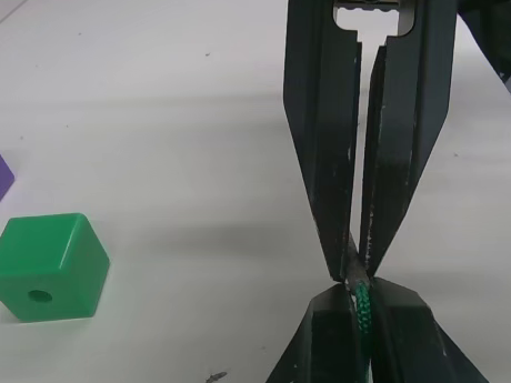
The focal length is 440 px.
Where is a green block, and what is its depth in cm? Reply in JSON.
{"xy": [47, 266], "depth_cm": 14.7}
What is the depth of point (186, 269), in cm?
18.0
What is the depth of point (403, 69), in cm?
9.0
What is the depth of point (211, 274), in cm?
17.7
